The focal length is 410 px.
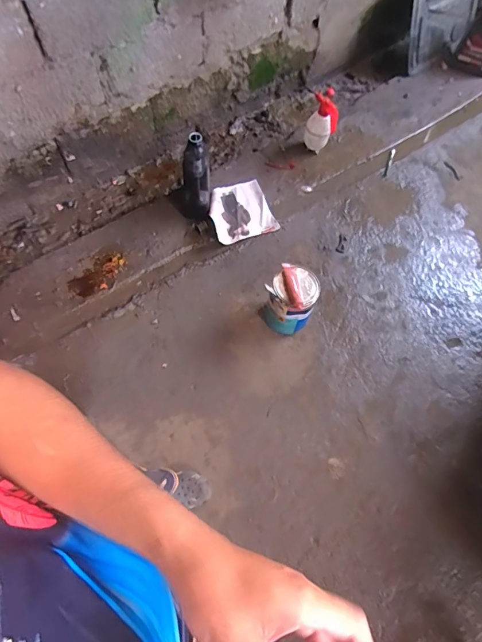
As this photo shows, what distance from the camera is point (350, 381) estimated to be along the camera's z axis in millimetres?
1404

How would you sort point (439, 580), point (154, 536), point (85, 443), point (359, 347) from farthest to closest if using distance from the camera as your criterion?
1. point (359, 347)
2. point (439, 580)
3. point (85, 443)
4. point (154, 536)

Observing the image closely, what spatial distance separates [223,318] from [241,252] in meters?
0.295

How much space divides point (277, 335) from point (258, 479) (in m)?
0.494

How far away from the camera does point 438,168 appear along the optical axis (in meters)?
1.758

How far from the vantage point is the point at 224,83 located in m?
1.654

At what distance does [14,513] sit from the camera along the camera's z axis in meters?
0.271

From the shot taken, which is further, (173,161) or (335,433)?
(173,161)

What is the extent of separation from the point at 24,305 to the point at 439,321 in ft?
4.978

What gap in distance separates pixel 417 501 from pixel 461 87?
185.2 centimetres

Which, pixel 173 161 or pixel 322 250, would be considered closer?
pixel 322 250

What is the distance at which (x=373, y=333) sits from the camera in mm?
1487

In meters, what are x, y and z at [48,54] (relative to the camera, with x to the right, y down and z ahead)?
(-0.578, -0.802, 1.219)

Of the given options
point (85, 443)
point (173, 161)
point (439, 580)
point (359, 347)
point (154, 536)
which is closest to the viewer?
point (154, 536)

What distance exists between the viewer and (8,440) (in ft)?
0.997

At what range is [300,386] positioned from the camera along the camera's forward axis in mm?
1403

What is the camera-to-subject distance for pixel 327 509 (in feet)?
4.088

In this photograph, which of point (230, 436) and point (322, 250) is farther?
point (322, 250)

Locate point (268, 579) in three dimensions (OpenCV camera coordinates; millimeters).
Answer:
(18, 167, 261)

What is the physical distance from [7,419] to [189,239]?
4.434 ft

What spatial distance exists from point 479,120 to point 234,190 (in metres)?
1.185

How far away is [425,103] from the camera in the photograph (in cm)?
187.4

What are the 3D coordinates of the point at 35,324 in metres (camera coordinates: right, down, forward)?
(-0.730, 0.013, 1.441)
